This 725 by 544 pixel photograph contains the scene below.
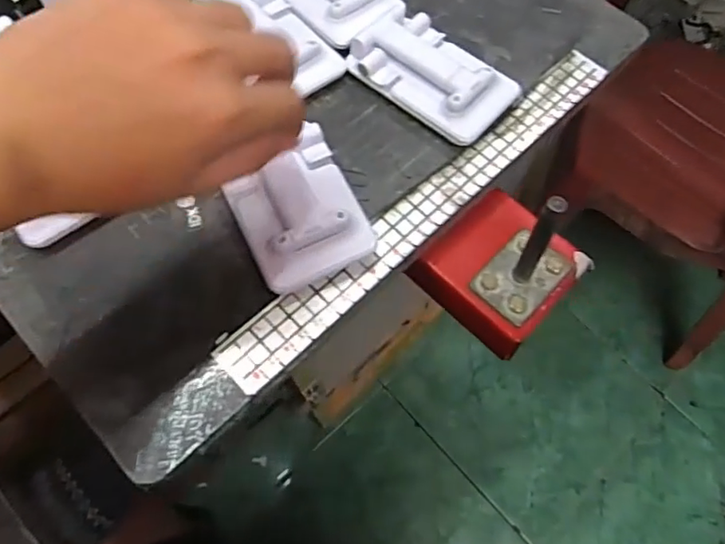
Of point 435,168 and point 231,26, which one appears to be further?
point 435,168

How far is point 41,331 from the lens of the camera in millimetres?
319

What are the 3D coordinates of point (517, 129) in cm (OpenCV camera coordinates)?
(10.5, -9.6, 36.7)

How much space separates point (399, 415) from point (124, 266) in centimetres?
84.9

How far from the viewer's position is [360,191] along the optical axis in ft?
1.155

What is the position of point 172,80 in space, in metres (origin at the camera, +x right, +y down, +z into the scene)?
(-0.071, -0.073, 0.217)

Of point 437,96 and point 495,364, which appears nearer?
point 437,96

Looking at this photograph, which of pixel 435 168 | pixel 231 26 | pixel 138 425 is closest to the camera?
pixel 231 26

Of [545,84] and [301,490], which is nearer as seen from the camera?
[545,84]

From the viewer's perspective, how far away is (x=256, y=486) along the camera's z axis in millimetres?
1074

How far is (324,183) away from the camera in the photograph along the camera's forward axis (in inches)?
13.21

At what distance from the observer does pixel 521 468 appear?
1.065 metres

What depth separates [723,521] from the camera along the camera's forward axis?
0.999 metres

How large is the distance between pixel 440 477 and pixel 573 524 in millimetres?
248

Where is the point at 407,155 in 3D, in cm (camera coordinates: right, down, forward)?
(3.0, -7.6, 36.2)

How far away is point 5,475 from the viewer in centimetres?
56.1

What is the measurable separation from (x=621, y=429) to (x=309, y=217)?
98.8 centimetres

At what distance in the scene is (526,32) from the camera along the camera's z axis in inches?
16.00

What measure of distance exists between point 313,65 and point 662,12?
5.292 ft

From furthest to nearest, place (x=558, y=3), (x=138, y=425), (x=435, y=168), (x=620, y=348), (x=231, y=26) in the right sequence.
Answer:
(x=620, y=348) → (x=558, y=3) → (x=435, y=168) → (x=138, y=425) → (x=231, y=26)

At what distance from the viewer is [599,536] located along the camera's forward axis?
101.2 cm

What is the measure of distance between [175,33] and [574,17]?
1.056 feet

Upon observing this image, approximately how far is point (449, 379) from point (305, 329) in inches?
34.95
